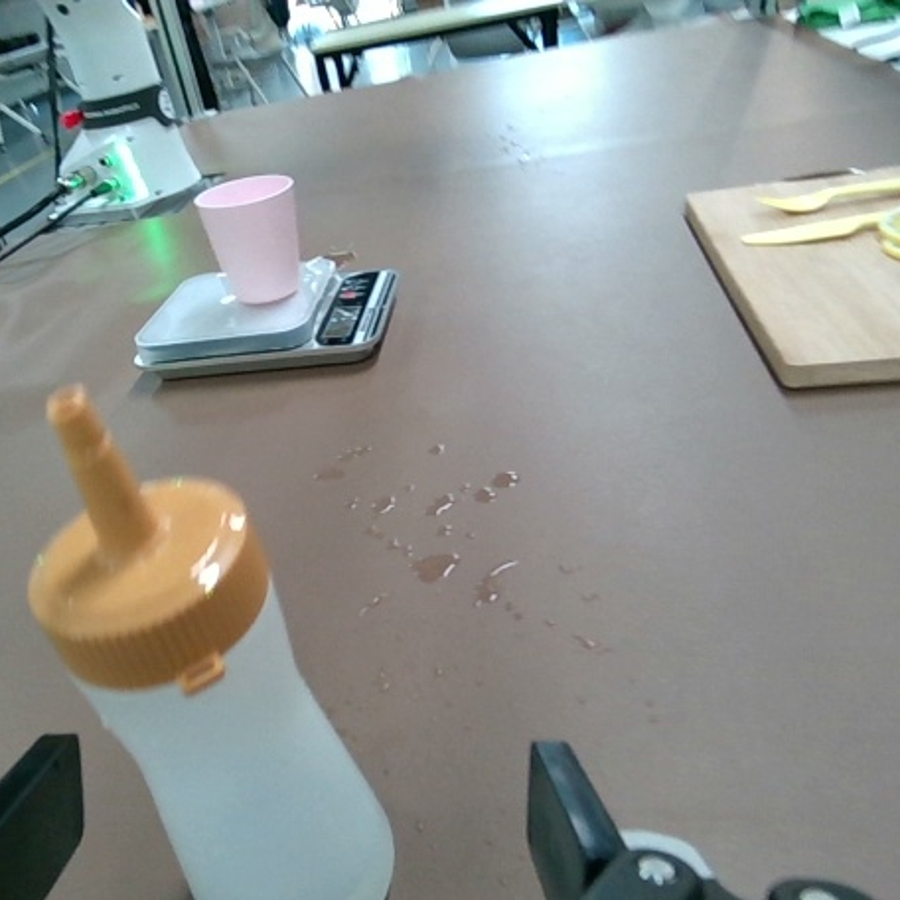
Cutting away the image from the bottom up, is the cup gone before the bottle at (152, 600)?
no
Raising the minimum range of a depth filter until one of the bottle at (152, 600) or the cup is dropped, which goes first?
the bottle
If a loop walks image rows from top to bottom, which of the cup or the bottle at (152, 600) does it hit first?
the cup
